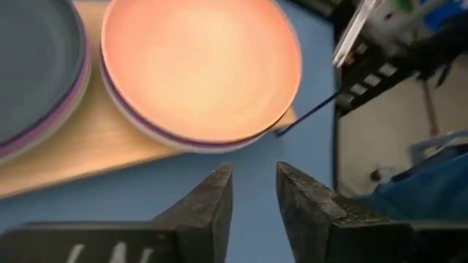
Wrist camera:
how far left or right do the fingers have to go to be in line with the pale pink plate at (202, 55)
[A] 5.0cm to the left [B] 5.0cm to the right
A
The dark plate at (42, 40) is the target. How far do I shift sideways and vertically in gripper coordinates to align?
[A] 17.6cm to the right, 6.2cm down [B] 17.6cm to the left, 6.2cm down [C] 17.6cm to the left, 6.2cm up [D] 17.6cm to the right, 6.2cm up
C
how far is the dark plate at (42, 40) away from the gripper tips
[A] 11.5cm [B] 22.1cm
B
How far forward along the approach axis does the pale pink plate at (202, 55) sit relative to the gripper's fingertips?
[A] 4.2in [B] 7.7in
B
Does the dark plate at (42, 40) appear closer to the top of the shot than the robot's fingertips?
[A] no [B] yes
B
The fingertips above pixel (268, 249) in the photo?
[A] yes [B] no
A
